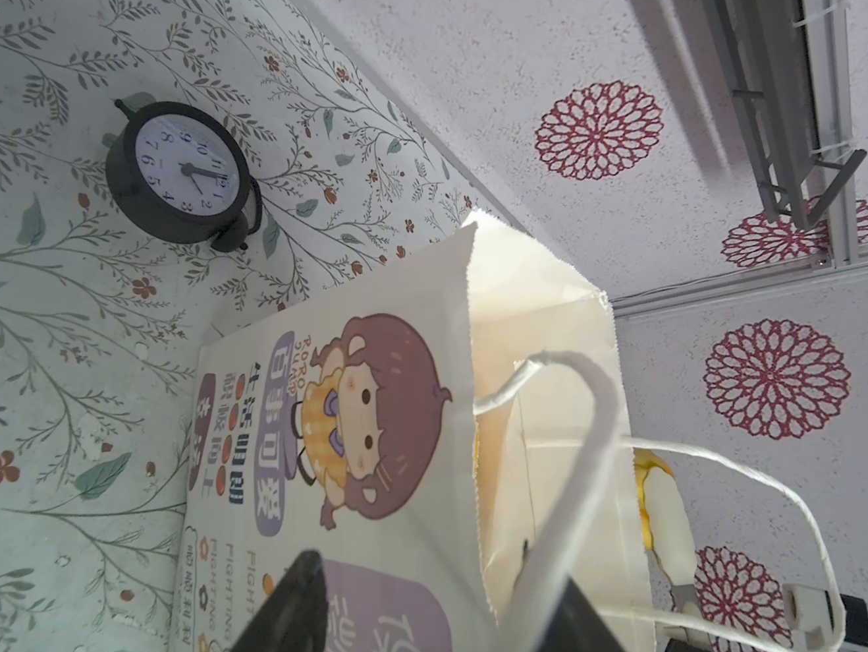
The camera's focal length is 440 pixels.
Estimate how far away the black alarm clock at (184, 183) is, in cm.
30.6
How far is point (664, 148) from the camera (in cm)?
63.3
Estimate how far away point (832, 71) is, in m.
0.476
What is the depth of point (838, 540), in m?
0.666
